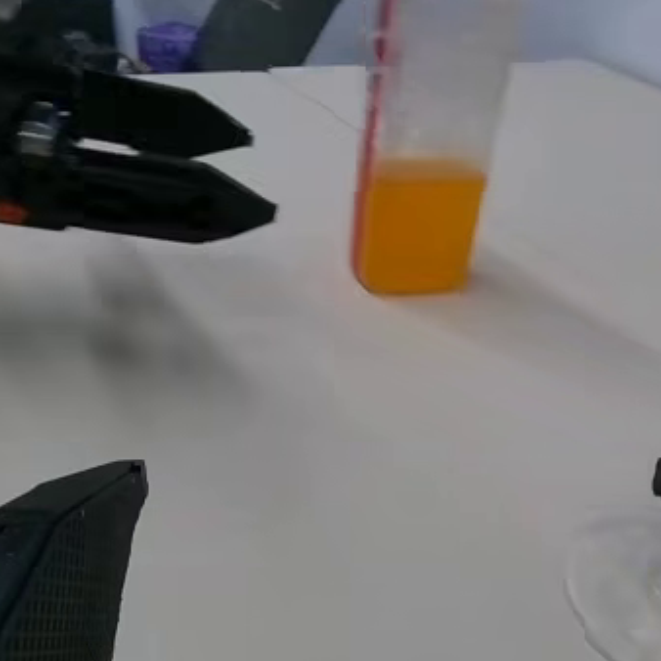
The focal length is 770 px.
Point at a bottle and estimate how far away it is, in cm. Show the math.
Location: (444, 40)
Endpoints: (367, 107), (495, 126)
Size in the image = √((495 − 367)² + (126 − 107)²) = 129 px
True size ≈ 5.5 cm
Depth = focal length × true size ÷ size in the image = 770 × 5.5 ÷ 129 = 32.8 cm
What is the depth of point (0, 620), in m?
0.063
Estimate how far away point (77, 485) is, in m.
0.088
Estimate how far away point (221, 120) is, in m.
0.308
